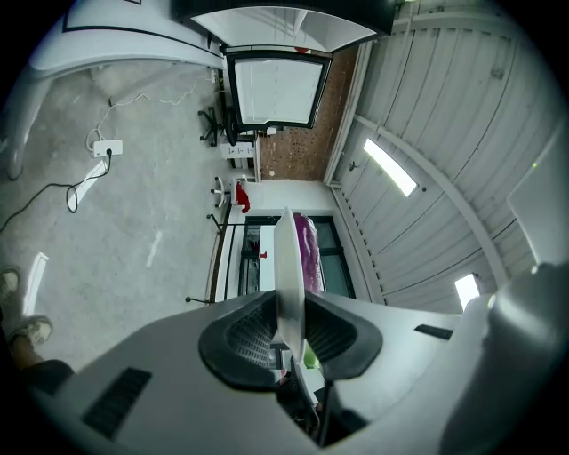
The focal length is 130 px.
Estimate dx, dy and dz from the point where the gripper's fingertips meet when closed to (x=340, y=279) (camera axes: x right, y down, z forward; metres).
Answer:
(1.105, 1.014, 2.452)

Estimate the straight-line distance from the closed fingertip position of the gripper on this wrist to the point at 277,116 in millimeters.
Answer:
861

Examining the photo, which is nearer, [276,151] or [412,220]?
[412,220]

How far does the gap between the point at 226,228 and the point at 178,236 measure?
1.316 metres

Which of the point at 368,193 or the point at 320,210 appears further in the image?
the point at 320,210

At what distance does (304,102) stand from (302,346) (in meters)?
0.895

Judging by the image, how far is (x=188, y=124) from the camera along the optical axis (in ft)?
3.931

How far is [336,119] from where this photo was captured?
2.444m

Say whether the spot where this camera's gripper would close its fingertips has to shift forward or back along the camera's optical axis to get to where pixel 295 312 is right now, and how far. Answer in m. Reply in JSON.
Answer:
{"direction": "back", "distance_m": 0.024}

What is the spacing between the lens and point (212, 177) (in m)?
2.065

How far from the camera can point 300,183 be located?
3.687m

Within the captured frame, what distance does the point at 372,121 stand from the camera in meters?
1.902

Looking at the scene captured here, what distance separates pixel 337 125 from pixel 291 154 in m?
1.288

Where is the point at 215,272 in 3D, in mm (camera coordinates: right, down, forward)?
(-1171, 756, 2065)

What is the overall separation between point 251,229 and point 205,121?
232.9 cm

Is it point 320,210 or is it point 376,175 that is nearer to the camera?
point 376,175

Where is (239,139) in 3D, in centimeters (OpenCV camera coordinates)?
(-86.1, -164.5, 221.5)

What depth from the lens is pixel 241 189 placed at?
2.369 metres

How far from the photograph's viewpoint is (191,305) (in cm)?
135.2

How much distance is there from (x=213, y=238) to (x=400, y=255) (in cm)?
303.5

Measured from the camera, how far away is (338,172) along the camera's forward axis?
11.605 feet

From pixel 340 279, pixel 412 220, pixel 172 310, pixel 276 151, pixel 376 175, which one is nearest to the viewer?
pixel 172 310

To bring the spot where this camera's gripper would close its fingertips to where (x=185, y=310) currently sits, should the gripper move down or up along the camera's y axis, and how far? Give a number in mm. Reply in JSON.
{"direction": "down", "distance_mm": 912}

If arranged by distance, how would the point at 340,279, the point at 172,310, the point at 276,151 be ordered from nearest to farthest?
1. the point at 172,310
2. the point at 340,279
3. the point at 276,151

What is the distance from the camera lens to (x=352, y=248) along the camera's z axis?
8.565 feet

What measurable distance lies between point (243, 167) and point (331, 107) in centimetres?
245.6

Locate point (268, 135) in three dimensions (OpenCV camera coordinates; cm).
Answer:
(-39.0, -205.6, 267.5)
